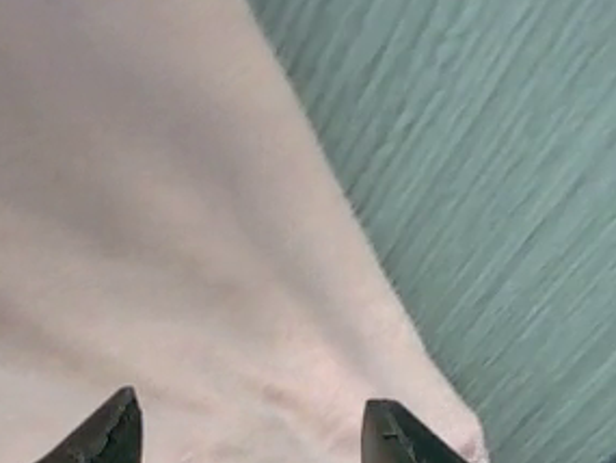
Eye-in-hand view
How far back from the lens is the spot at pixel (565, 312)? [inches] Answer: around 8.0 inches
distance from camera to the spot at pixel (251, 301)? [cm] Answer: around 18.5 centimeters
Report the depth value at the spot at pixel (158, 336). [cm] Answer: around 18.8 centimeters
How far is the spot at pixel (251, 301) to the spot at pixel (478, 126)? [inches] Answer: around 2.4 inches
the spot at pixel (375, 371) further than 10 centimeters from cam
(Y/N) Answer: Y
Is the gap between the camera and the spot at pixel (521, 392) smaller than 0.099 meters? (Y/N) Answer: N
